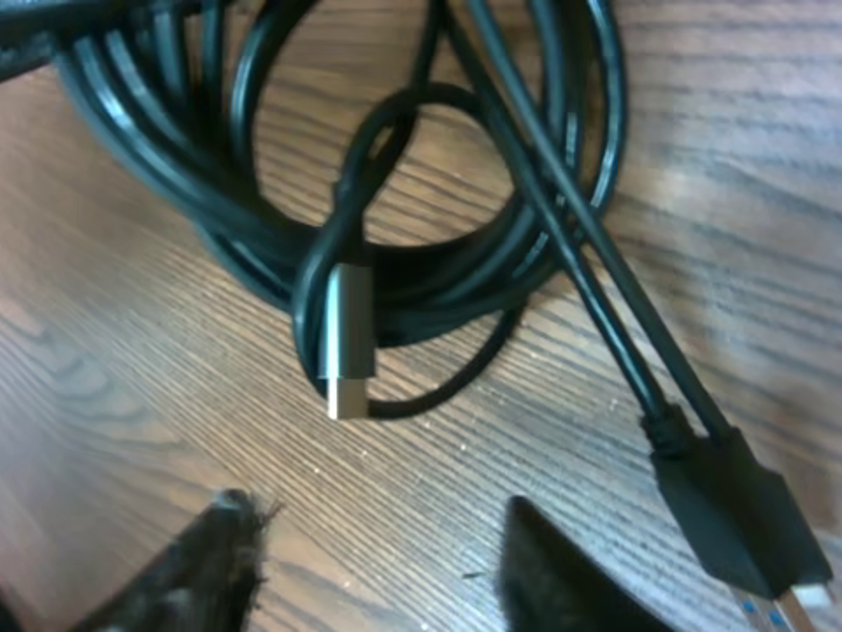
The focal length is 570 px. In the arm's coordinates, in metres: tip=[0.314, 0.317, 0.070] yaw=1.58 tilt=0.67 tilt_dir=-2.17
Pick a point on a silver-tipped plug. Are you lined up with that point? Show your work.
Silver-tipped plug: at (348, 322)
Spot straight below the gripper: (540, 423)
Gap right in the picture ≈ -0.013 m
Gap up in the picture ≈ 0.032 m
Picture right, in the arm's axes = (cos(yaw), sin(yaw)) = (cos(1.58), sin(1.58)) = (-0.009, 1.000)
Picture up, in the arm's axes = (-sin(yaw), cos(yaw)) = (-1.000, -0.009)
Move = gap right · picture right + gap up · picture up = -0.013 · (-0.009, 1.000) + 0.032 · (-1.000, -0.009) = (-0.032, -0.013) m
Target = tip + move = (0.314, 0.317) + (-0.032, -0.013) = (0.282, 0.304) m
Distance to move = √((-0.032)² + (-0.013)²) = 0.035 m
Lined up (within 0.02 m)? 0.035 ≥ 0.02, so no
